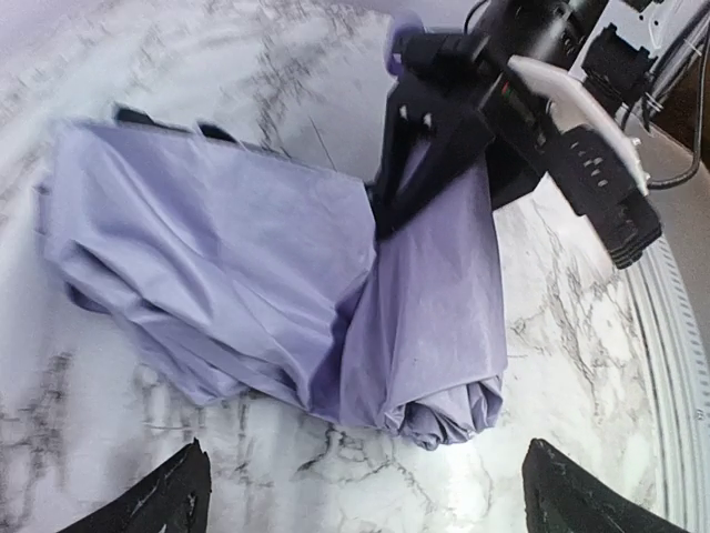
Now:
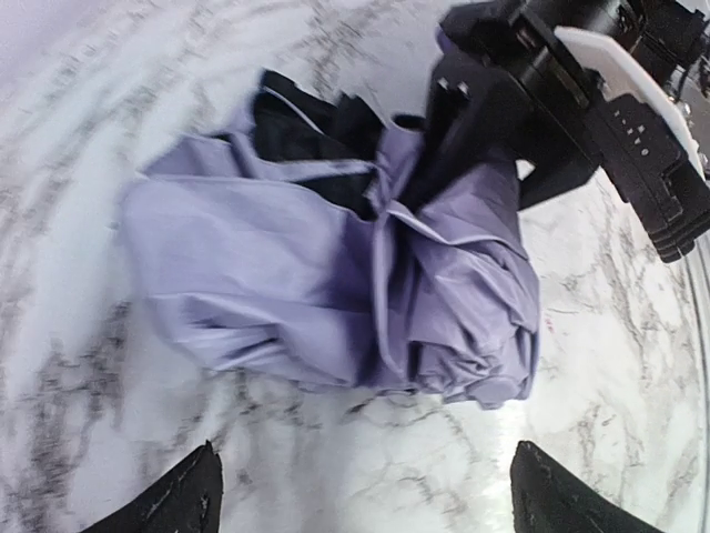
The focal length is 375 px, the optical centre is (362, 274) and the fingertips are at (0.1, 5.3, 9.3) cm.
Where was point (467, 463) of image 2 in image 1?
[424, 513]
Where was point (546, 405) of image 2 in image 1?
[500, 451]
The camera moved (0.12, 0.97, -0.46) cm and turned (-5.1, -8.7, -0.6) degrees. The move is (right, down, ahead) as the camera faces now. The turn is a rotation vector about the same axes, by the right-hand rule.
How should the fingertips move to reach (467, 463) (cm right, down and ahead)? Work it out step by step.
Same point in image 1: (424, 513)
Lens distortion: too large to triangulate
Depth by eye ≈ 16.3 cm
Right of the camera ≈ 5.2 cm
Down from the camera ≈ 9.3 cm
Offset = (right, down, depth) - fingertips = (5.2, 9.3, 16.3) - (0.1, 5.3, 9.3) = (5.1, 4.0, 7.0) cm
Between the fingers? no
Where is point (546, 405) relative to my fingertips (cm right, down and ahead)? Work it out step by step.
Same point in image 1: (500, 451)
Lens distortion: too large to triangulate
Depth by eye ≈ 17.8 cm
Right of the camera ≈ 10.0 cm
Down from the camera ≈ 7.1 cm
Offset = (right, down, depth) - fingertips = (10.0, 7.1, 17.8) - (0.1, 5.3, 9.3) = (9.9, 1.8, 8.5) cm
Between the fingers? no
